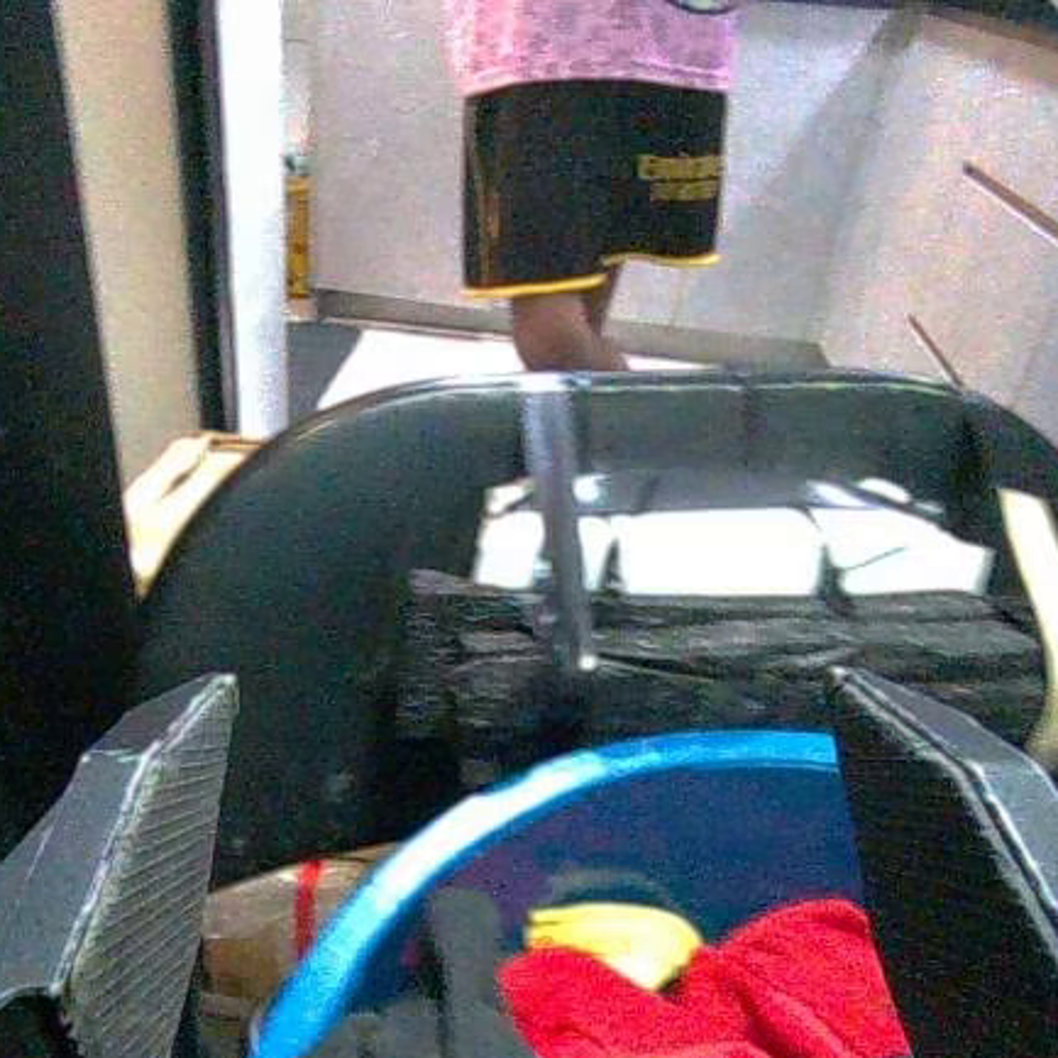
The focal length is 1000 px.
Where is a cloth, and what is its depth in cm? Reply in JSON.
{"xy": [507, 42], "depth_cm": 102.8}
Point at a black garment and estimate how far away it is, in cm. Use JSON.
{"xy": [626, 140], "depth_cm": 107.3}
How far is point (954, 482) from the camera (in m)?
0.384
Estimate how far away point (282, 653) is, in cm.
36.3
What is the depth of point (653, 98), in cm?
105.5
